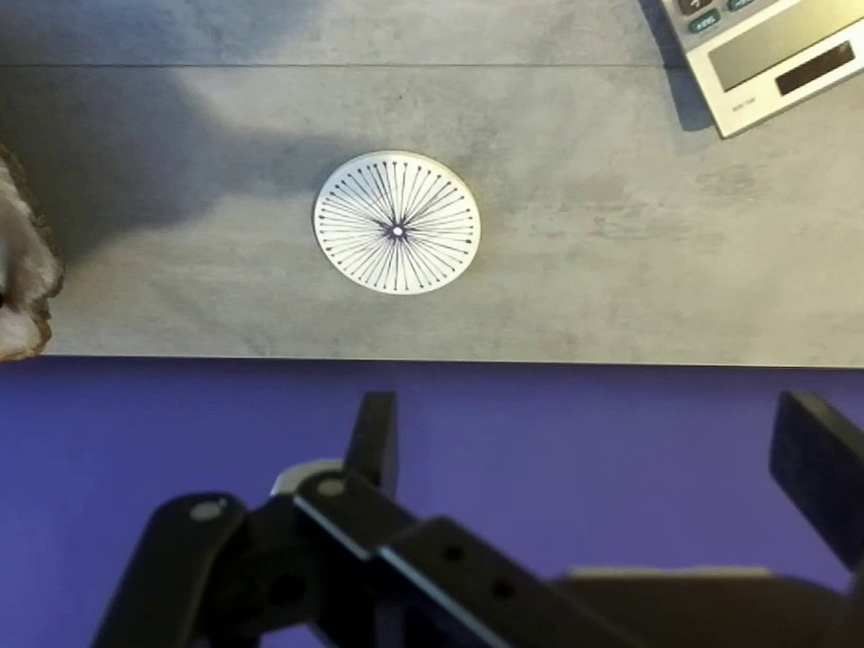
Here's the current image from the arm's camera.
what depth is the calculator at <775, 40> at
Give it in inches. 13.3
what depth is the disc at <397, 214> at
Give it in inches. 17.0
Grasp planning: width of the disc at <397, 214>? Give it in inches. 4.1
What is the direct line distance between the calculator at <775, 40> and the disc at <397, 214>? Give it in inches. 8.7
